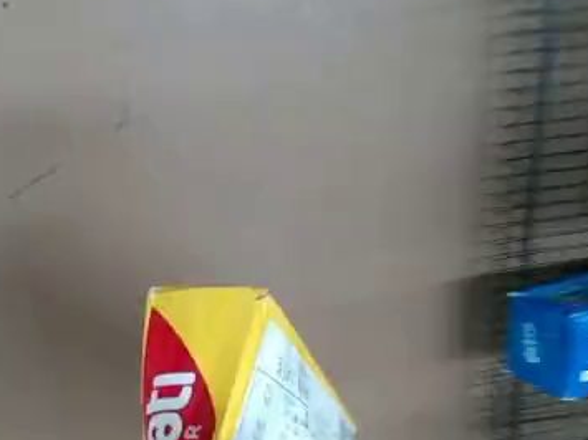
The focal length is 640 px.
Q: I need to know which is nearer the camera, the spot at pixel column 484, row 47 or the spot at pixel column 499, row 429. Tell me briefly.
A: I'd say the spot at pixel column 484, row 47.
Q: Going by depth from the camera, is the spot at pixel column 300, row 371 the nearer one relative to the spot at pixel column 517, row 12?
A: Yes.
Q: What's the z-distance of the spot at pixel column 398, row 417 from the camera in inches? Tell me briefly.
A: The camera is 21.2in from the spot at pixel column 398, row 417.
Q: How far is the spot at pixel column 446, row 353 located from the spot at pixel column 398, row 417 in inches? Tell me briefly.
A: About 2.7in, straight-line.
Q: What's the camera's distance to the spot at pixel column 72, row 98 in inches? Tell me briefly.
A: 16.2in from the camera.
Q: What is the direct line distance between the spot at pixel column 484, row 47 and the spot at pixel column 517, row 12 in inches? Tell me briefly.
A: roughly 1.2in
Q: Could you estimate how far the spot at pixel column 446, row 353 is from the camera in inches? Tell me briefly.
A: Approximately 21.0in.
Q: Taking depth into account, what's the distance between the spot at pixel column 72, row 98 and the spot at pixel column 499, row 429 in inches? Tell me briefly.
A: About 17.3in.
